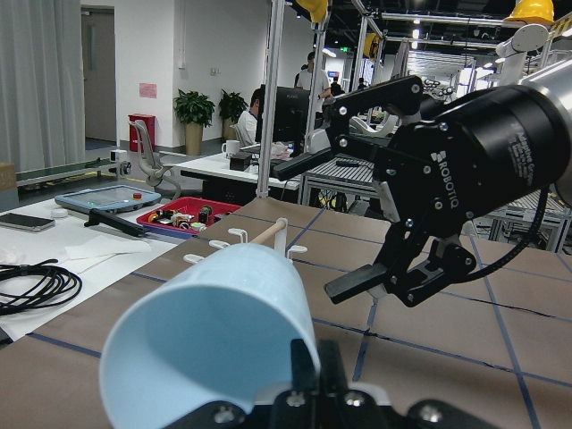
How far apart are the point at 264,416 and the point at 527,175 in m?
0.224

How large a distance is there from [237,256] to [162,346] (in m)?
0.050

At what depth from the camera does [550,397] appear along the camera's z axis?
60.4 cm

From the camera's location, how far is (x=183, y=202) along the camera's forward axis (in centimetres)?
145.7

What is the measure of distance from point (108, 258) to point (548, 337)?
3.246 ft

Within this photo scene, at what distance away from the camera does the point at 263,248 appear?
20.7 cm

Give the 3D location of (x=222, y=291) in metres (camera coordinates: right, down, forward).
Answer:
(-0.033, 0.038, 0.207)

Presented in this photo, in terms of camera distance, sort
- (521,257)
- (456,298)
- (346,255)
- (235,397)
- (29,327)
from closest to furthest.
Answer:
(235,397), (29,327), (456,298), (346,255), (521,257)

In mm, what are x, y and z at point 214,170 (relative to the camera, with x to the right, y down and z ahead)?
(-384, -241, 2173)

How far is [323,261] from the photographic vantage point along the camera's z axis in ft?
3.267

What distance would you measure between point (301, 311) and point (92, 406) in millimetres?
460

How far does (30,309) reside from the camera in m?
0.806

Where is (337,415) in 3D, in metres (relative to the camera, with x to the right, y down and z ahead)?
(0.013, 0.053, 0.111)

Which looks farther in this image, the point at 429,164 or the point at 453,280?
the point at 453,280

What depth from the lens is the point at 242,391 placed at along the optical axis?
0.617 ft

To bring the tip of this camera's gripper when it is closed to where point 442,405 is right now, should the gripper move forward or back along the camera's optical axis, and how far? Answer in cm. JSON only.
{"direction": "back", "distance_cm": 5.3}

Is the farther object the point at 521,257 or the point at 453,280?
the point at 521,257

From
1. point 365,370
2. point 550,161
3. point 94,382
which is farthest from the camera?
point 365,370

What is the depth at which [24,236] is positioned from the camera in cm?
112.9

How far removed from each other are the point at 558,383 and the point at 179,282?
706mm

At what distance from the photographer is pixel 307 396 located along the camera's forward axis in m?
0.116

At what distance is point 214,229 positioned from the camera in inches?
44.04

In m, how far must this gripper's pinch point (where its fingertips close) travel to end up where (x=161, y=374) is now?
0.069

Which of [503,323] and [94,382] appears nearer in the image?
[94,382]

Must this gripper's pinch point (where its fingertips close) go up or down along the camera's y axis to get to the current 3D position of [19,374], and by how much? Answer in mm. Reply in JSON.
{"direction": "down", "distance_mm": 148}

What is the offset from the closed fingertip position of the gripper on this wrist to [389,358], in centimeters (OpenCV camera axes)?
(14.7, 16.7, 49.3)

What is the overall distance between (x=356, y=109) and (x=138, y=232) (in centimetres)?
107.0
